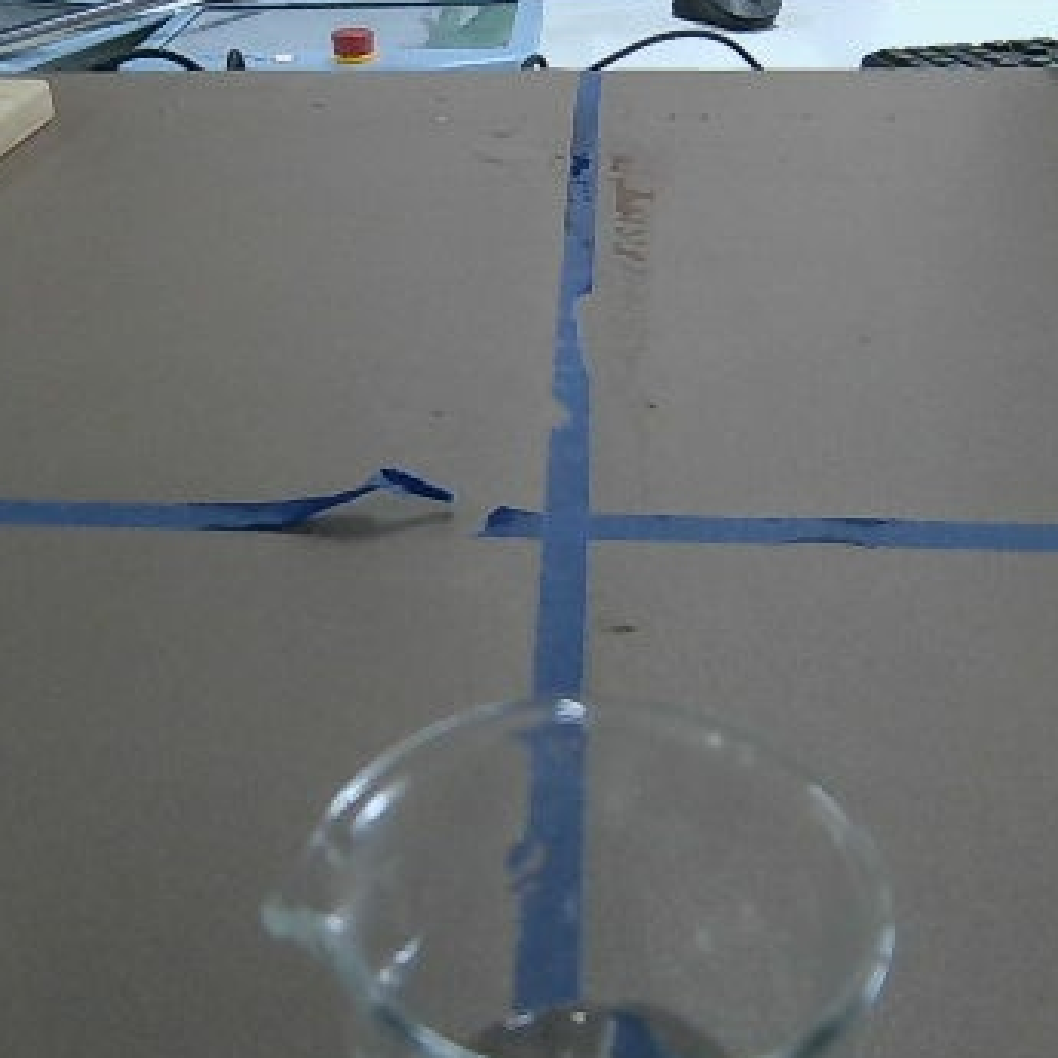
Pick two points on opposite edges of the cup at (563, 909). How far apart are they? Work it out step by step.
Physical size ≈ 9.2 cm
Endpoints: (265, 909), (890, 909)
Size in the image = 890 - 265 = 625 px
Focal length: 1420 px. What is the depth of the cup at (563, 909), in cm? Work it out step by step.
Depth = focal length * physical size / size in the image = 1420 * 9.2 / 625 = 20.9 cm
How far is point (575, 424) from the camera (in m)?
0.357
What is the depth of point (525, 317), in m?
0.418
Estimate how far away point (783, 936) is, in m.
0.205
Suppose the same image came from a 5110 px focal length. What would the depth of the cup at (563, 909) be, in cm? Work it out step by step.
Depth = focal length * physical size / size in the image = 5110 * 9.2 / 625 = 75.2 cm
